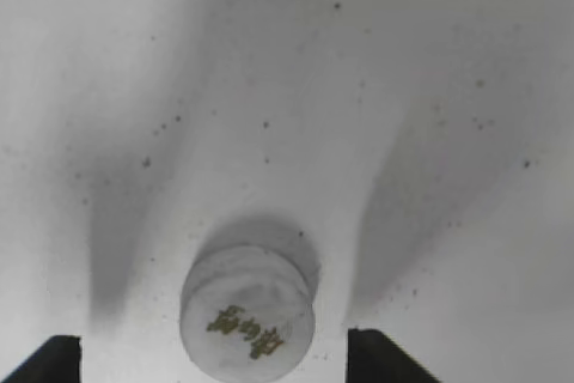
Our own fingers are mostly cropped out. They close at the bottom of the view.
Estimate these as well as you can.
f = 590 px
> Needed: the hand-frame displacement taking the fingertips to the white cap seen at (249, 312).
right 0.3 in, then up 0.4 in, then forward 0.3 in
